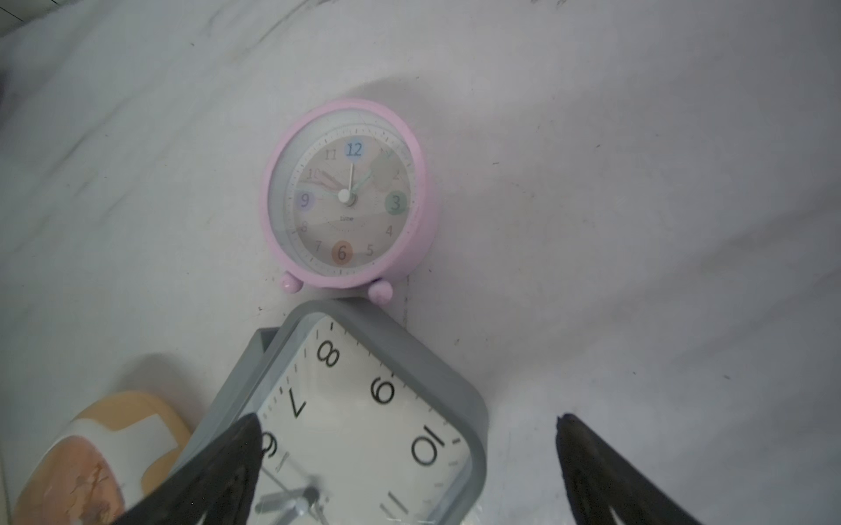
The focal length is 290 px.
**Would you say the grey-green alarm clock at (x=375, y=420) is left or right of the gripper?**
Left

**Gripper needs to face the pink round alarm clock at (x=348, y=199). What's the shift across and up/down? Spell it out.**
Left by three centimetres, up by five centimetres

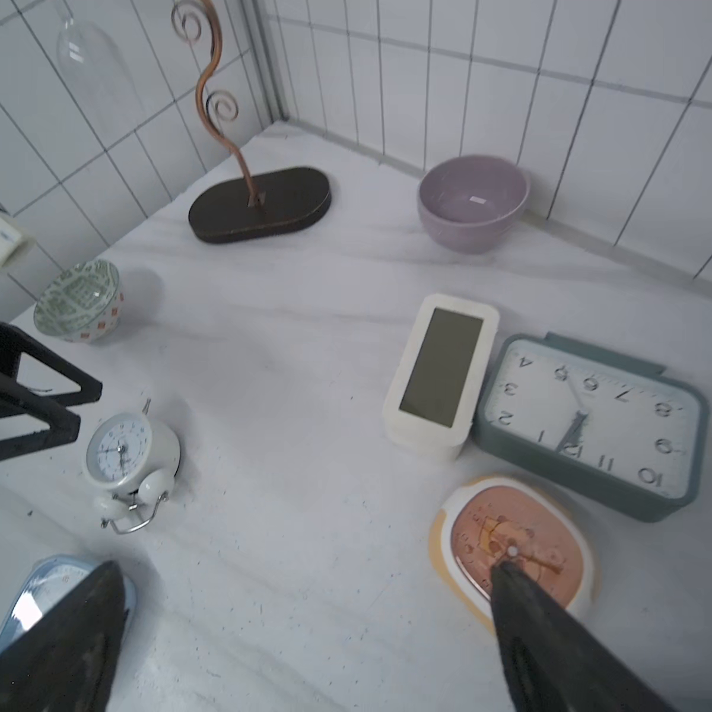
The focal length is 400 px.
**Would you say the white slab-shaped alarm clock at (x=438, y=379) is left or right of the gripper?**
Right

